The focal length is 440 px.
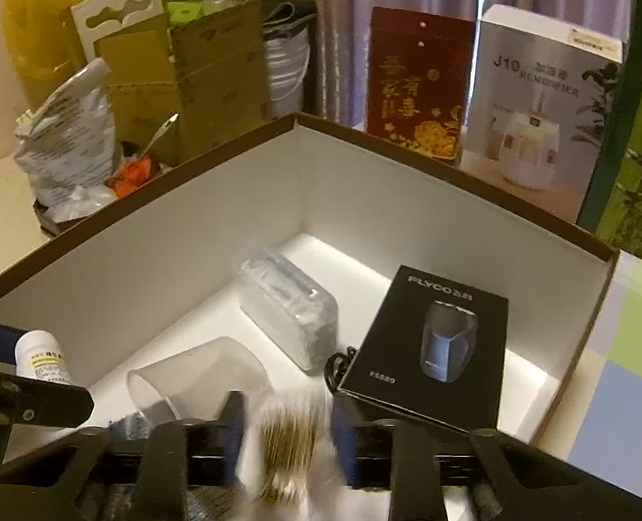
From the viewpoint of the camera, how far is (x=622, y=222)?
14.31 inches

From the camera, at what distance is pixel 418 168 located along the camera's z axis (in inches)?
10.91

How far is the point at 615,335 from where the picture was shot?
30.4 centimetres

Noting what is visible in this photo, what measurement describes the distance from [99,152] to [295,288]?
838 millimetres

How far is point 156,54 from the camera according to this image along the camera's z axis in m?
0.869

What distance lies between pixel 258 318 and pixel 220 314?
3.4 cm

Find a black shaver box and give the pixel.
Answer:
(426, 347)

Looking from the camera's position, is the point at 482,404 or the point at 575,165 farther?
the point at 575,165

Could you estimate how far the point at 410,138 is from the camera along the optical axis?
46.3 cm

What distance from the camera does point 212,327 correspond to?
1.042 ft

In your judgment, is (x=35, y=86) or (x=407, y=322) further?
(x=35, y=86)

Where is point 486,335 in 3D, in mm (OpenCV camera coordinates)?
(95, 41, 243)

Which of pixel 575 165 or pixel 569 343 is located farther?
pixel 575 165

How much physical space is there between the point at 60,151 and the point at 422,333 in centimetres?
93.8

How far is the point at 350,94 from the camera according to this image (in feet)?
4.862

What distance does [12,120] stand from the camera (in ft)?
3.909

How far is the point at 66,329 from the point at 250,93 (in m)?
1.067

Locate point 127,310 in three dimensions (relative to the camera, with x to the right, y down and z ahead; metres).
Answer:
(-0.128, 0.032, 0.278)
